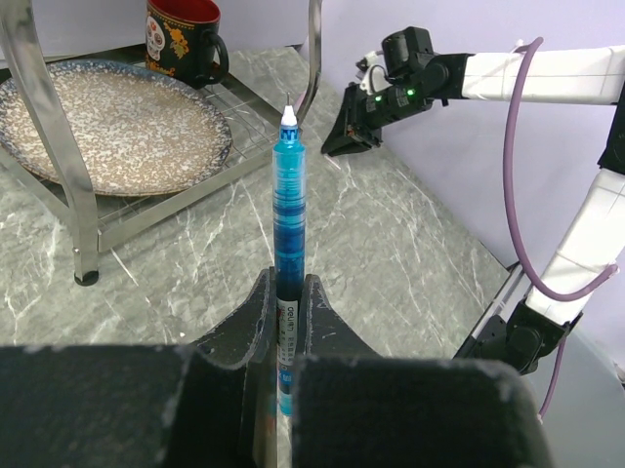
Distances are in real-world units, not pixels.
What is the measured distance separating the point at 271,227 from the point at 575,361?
1.997 ft

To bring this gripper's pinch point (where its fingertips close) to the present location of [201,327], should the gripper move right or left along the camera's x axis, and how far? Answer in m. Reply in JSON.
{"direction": "left", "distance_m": 0.120}

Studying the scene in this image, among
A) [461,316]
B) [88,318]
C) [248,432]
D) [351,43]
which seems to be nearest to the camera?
[248,432]

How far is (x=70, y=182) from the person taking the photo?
0.30 metres

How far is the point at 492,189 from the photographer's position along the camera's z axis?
2.539ft

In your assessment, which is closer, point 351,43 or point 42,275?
point 42,275

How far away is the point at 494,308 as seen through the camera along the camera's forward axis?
0.68m

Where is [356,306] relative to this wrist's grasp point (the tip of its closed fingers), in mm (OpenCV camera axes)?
(72, 84, 403)

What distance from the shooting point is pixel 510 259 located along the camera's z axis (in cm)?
80.7

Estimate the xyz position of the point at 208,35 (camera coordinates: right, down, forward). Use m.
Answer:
(-0.150, -0.293, 0.552)

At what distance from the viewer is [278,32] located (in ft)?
2.79

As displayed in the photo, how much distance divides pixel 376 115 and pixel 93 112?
1.349 feet

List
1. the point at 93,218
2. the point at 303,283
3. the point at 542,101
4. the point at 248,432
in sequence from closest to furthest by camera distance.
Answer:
the point at 248,432 → the point at 303,283 → the point at 93,218 → the point at 542,101

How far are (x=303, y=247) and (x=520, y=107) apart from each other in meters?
0.72

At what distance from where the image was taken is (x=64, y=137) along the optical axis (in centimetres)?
28.3

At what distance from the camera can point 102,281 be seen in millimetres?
421

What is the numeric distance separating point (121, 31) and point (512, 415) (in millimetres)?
734

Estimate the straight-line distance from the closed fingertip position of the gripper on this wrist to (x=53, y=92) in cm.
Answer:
24.2

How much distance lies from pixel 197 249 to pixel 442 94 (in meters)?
0.39

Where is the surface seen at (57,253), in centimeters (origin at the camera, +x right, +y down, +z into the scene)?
(-28.0, 1.8, 41.7)

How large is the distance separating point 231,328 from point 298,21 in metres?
0.93

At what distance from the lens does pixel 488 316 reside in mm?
661

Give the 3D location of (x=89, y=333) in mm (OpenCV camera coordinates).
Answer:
(-226, 100, 386)

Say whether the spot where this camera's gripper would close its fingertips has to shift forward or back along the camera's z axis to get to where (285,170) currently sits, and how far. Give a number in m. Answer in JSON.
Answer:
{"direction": "back", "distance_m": 0.043}

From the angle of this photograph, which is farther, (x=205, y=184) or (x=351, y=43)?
(x=351, y=43)

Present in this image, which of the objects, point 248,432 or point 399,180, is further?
point 399,180

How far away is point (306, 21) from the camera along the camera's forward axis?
0.88 m
